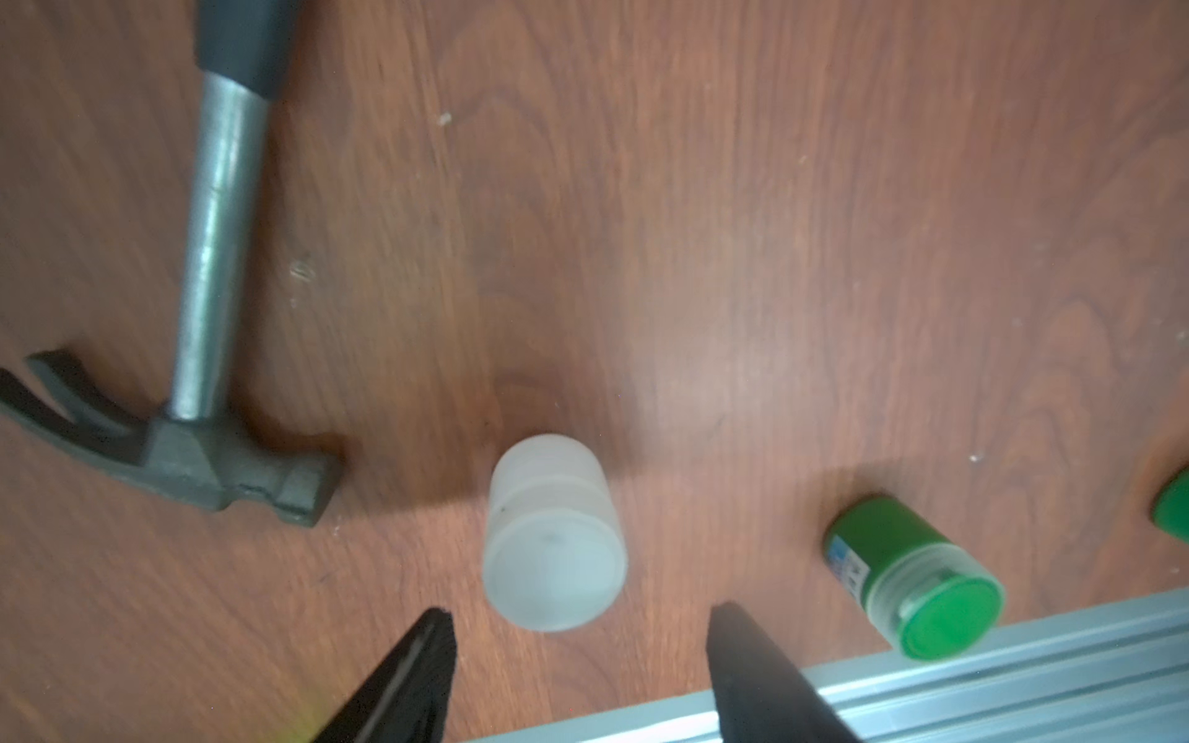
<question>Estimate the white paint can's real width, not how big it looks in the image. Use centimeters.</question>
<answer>3.0 cm</answer>
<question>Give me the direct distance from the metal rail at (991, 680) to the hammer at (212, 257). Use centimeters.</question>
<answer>32.1 cm</answer>
